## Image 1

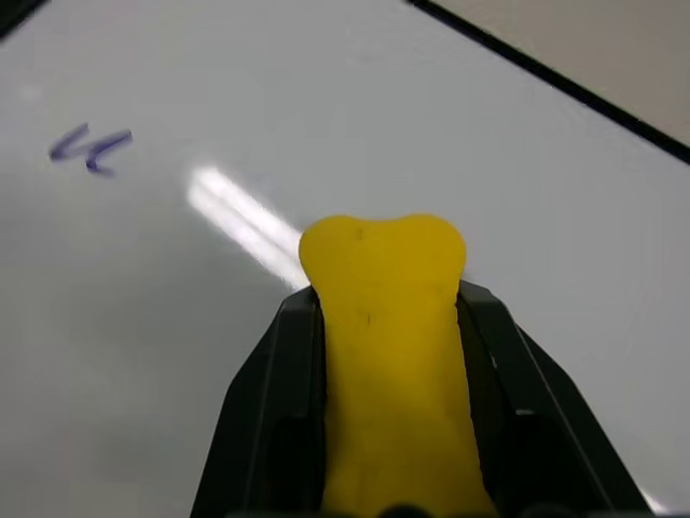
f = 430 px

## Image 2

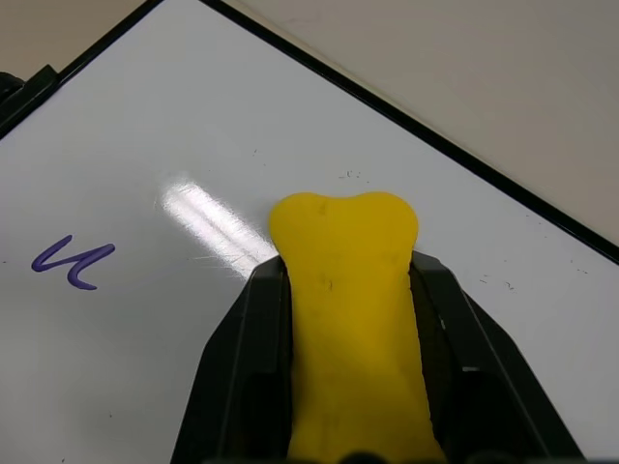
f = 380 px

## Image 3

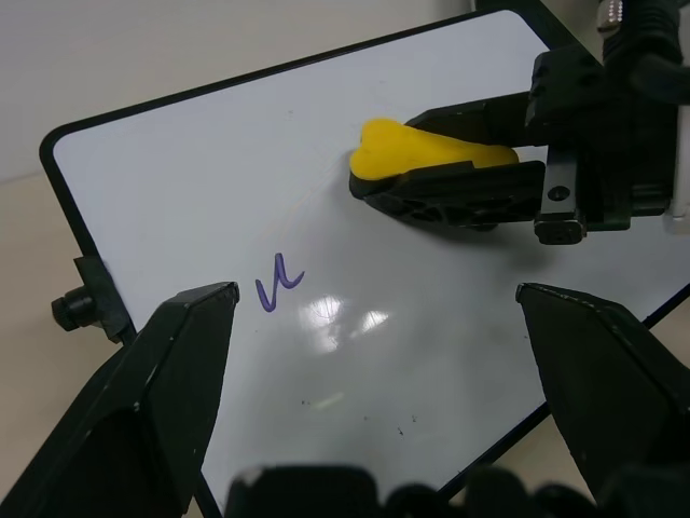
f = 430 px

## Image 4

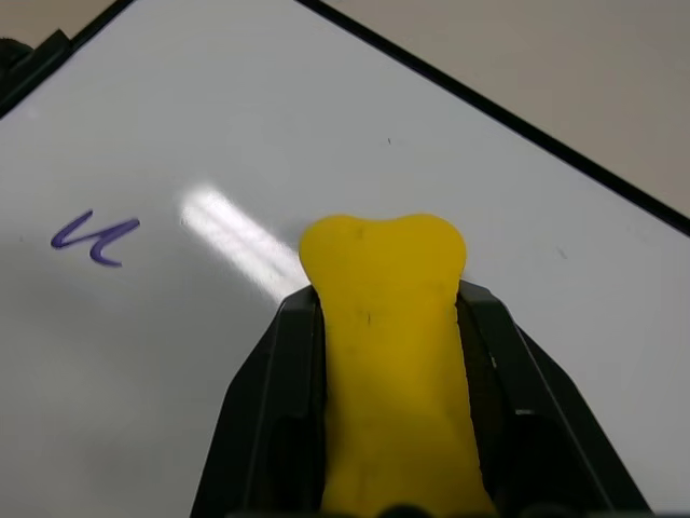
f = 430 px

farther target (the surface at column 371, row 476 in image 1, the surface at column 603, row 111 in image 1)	The surface at column 603, row 111 in image 1.
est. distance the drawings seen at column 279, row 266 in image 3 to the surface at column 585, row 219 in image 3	4.3 inches.
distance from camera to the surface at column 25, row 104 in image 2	4.8 inches.
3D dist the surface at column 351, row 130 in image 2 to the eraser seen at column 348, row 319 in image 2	2.5 inches.
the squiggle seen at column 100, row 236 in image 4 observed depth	4.5 inches.
